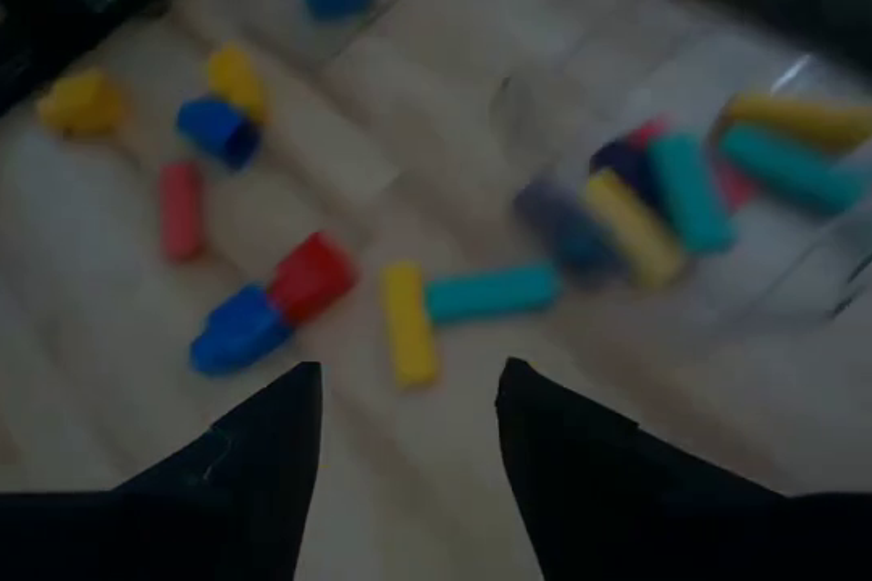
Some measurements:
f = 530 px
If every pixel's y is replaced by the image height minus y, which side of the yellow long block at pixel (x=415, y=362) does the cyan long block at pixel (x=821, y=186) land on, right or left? right
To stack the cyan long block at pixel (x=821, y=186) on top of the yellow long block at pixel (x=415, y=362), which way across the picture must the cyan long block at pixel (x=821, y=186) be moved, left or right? left
